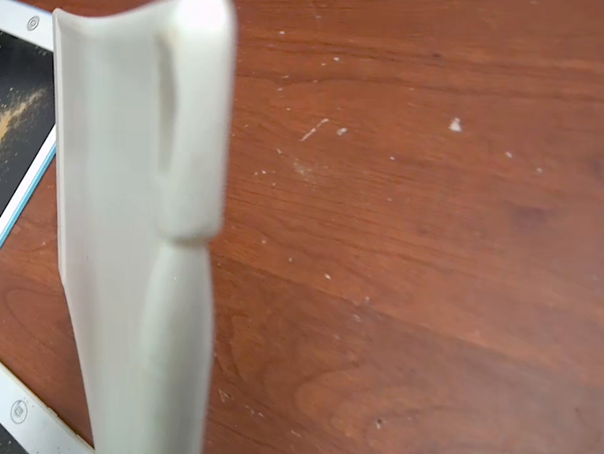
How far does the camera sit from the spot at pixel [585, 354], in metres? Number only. 0.239
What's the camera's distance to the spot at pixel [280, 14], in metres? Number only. 0.309
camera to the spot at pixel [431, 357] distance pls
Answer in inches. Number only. 9.6
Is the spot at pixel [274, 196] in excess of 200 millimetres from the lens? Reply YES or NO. YES
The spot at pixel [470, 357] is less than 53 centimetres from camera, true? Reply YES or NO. YES
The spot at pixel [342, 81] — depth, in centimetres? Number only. 28.9
